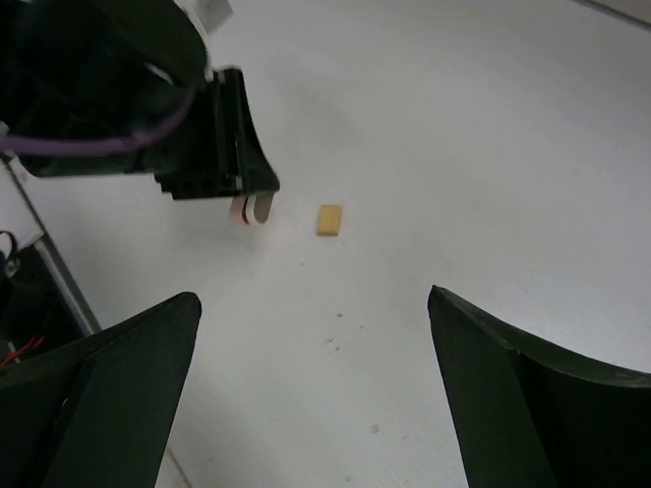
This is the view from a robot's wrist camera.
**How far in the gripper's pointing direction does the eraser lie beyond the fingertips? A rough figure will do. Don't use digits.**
Twenty-two centimetres.

